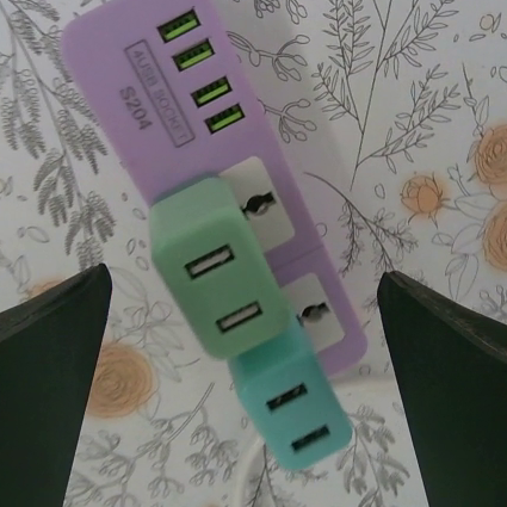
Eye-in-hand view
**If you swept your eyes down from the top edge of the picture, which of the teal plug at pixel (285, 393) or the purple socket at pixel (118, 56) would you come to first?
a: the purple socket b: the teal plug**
a

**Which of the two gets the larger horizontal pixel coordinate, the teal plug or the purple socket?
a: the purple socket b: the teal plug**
b

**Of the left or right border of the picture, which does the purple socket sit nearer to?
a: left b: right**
a

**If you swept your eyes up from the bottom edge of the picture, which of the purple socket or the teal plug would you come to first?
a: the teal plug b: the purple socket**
a

